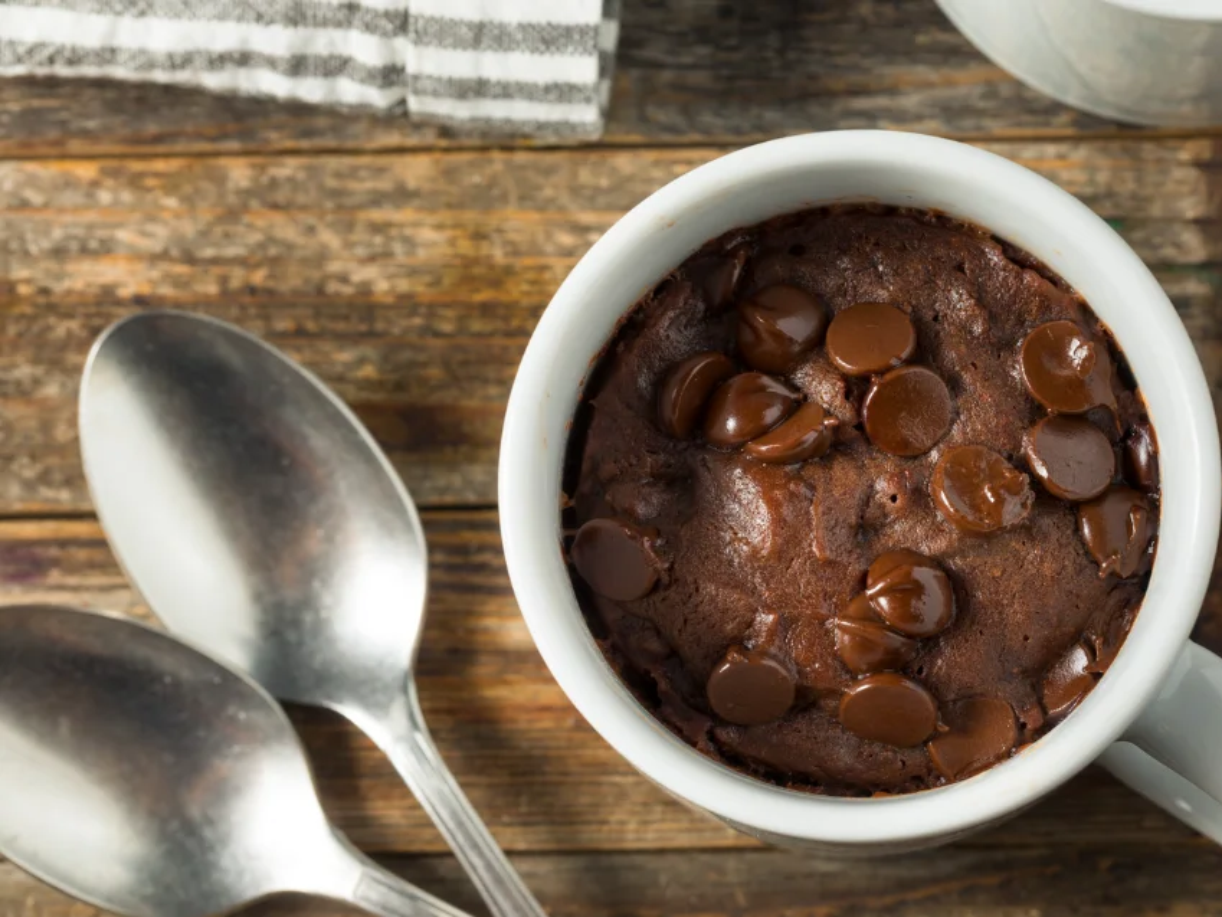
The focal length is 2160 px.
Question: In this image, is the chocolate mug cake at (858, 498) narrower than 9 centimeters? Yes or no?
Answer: yes

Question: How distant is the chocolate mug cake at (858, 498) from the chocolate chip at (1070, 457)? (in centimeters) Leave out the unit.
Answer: 2.6

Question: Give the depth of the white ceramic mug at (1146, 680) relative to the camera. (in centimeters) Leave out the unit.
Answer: 25.1

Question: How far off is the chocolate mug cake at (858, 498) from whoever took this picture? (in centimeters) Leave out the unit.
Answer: 26.3

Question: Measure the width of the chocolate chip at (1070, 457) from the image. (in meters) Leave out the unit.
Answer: 0.012

